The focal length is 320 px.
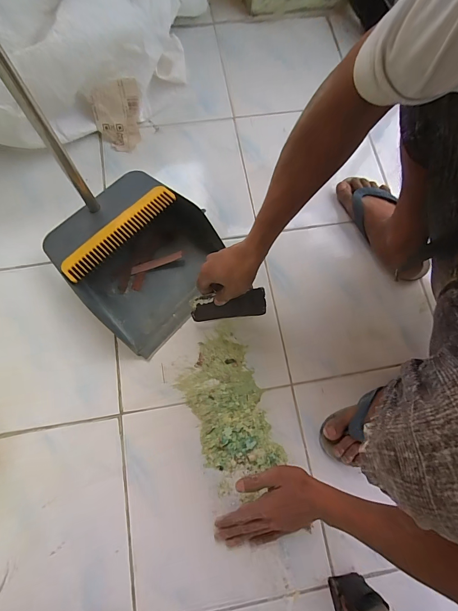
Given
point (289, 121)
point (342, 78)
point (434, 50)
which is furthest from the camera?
point (289, 121)

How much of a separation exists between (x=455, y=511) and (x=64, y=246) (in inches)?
24.49

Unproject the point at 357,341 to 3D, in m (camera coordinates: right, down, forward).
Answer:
(0.242, 0.067, 0.593)

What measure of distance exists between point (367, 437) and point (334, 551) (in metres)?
0.372

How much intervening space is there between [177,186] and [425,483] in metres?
0.630

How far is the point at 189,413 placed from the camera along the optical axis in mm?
549

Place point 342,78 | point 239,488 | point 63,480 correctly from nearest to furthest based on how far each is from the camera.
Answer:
point 342,78
point 239,488
point 63,480

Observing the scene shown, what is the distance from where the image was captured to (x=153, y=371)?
22.22 inches

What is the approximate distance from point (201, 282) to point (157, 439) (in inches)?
10.78

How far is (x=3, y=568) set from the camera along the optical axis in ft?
1.556

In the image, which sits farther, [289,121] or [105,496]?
[289,121]

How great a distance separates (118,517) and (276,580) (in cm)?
26.4

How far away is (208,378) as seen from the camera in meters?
0.567

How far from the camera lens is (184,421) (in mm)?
544

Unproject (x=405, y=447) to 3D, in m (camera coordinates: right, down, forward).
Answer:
(0.117, 0.094, 0.209)

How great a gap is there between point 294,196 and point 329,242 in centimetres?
27.7

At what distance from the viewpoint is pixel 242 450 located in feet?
1.736

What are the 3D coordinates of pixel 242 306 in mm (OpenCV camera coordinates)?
(25, 2, 568)

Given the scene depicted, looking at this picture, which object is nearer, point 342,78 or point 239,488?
point 342,78

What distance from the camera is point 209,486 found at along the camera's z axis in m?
0.517

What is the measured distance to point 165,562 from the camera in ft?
1.592

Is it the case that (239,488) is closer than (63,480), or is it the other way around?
(239,488)

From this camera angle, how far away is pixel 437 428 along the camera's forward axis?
0.629 ft
